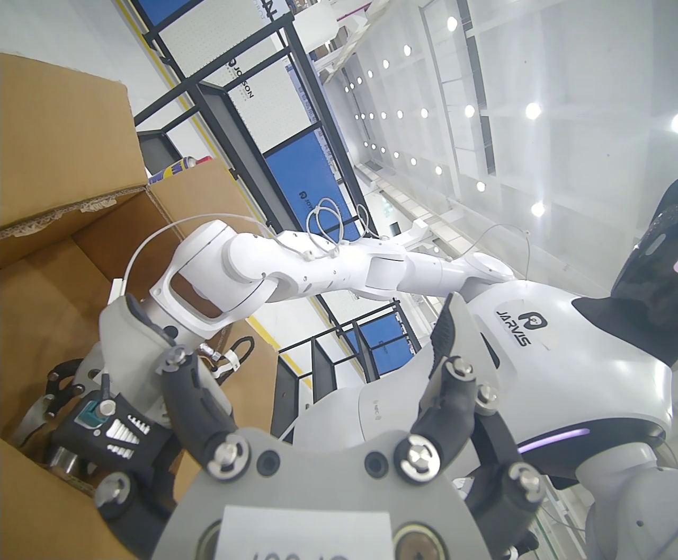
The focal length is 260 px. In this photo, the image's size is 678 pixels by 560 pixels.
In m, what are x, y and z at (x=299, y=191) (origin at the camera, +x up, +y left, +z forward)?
(1.033, 0.275, 2.832)

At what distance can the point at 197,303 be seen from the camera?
0.274 metres

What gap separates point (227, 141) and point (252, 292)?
2.376ft

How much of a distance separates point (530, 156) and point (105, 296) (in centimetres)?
599.1

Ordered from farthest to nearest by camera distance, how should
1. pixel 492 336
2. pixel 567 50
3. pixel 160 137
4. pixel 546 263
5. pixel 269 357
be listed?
pixel 546 263, pixel 567 50, pixel 160 137, pixel 269 357, pixel 492 336

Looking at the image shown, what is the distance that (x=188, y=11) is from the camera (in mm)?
1998

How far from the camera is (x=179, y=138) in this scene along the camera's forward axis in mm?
1969

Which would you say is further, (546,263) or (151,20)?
(546,263)

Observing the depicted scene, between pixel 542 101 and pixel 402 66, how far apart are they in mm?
3183

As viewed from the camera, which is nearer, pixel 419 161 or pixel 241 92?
pixel 241 92

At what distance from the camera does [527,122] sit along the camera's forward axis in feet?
13.342

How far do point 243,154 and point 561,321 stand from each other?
0.994m

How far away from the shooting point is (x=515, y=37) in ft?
11.651

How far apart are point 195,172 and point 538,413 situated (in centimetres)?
57.2

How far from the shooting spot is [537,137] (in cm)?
402.2

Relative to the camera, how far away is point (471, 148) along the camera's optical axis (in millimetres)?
5171

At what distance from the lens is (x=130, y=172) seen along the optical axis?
285mm

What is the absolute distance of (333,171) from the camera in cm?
273.8

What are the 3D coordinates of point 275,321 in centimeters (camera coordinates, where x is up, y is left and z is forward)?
(-33.8, 44.9, 233.3)

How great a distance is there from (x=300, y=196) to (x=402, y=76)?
5209 mm

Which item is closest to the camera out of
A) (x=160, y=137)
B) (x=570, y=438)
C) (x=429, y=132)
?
(x=570, y=438)

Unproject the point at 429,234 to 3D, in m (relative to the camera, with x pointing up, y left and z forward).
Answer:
(1.252, -2.675, 6.380)
